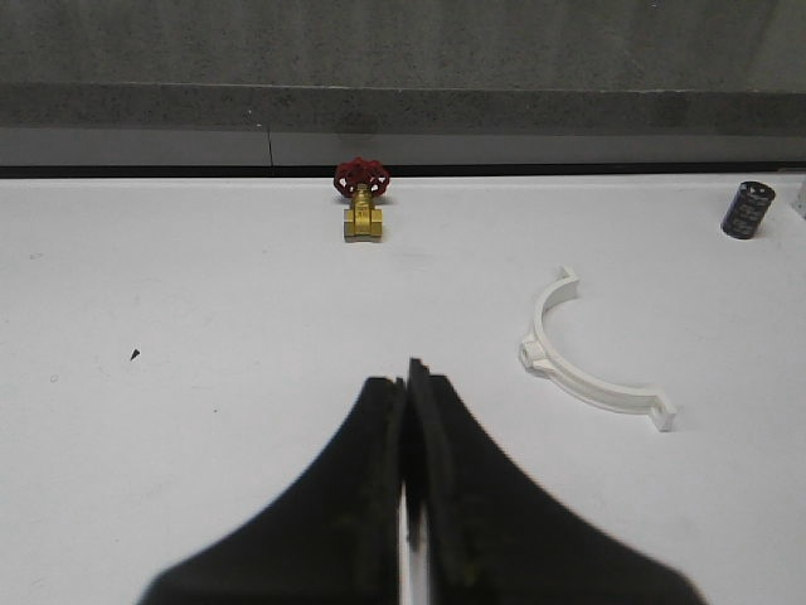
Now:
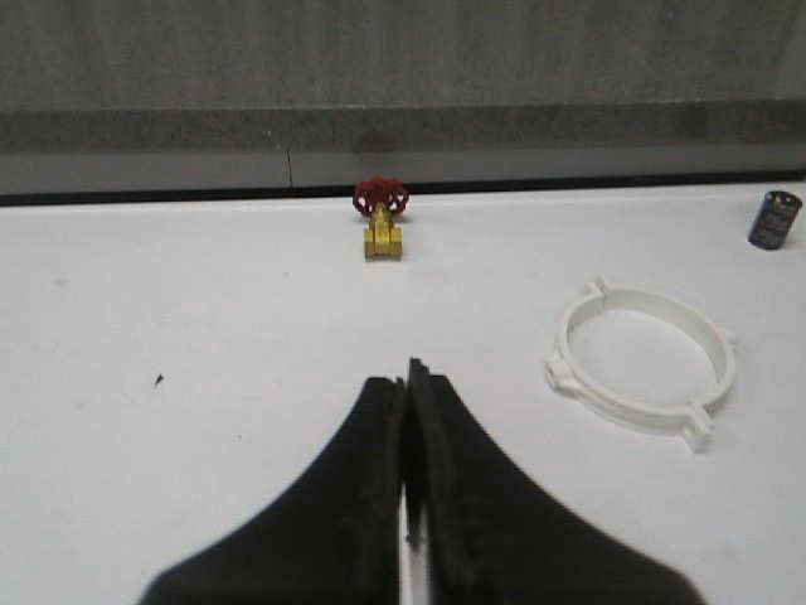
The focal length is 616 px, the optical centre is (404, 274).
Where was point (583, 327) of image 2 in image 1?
[558, 309]
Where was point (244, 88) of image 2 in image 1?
[226, 65]
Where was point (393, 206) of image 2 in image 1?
[374, 187]
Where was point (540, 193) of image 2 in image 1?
[520, 179]
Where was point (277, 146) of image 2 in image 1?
[258, 125]
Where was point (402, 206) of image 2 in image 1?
[383, 187]
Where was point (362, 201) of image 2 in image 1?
[342, 181]
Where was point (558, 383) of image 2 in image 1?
[532, 364]
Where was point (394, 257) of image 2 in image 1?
[374, 238]
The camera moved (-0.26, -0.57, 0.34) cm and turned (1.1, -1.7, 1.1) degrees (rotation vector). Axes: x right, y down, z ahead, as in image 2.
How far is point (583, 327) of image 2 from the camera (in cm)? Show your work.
Same point in image 1: (558, 309)
Lens distortion: small
Corrected for the turn = (558, 309) rotated by (-1.1, 1.7, -1.1) degrees = (579, 318)
Disparity in y = 318 - 327 = -9 px, too small to triangulate
Estimated depth ≈ 48.6 cm
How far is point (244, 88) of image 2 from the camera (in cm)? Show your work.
Same point in image 1: (226, 65)
Lens distortion: small
Corrected for the turn = (226, 65) rotated by (-1.1, 1.7, -1.1) degrees = (243, 83)
Disparity in y = 83 - 88 = -5 px, too small to triangulate
Estimated depth ≈ 57.9 cm
